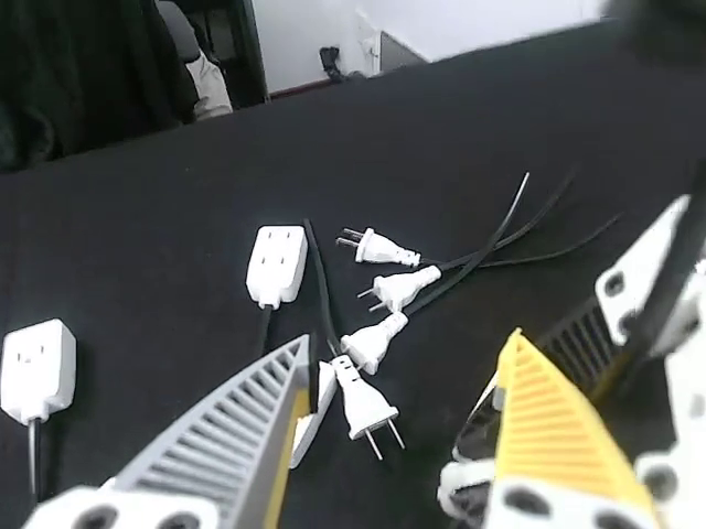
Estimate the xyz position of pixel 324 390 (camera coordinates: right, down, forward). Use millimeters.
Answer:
(-8, 64, 241)

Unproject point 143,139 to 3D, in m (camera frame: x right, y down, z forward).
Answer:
(-0.165, -0.099, 0.420)

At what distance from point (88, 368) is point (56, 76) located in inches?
15.54

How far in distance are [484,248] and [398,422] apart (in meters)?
0.13

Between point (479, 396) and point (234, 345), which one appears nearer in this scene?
point (479, 396)

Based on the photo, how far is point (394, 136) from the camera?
16.14 inches

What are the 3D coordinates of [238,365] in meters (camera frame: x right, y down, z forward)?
(-0.056, 0.058, 0.273)

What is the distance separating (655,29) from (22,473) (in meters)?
0.65

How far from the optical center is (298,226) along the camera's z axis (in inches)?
13.51

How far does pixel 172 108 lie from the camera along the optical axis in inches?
28.85

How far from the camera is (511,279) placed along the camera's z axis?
30.9cm

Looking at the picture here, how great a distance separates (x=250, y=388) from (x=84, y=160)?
36.8 centimetres

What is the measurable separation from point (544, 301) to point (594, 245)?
0.06m

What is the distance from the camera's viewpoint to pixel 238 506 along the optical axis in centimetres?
7.7

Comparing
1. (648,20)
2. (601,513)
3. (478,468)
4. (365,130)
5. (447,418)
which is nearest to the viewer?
(601,513)

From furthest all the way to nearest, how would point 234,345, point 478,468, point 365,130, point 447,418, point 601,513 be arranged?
point 365,130, point 234,345, point 447,418, point 478,468, point 601,513

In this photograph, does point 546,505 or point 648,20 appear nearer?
point 546,505

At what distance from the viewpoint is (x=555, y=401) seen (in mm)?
96

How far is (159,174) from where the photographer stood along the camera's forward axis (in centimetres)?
38.8

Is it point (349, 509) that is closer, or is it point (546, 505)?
point (546, 505)

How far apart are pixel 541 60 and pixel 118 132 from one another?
49.8 cm

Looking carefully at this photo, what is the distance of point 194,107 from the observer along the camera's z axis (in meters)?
0.85

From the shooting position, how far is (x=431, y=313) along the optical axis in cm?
29.3
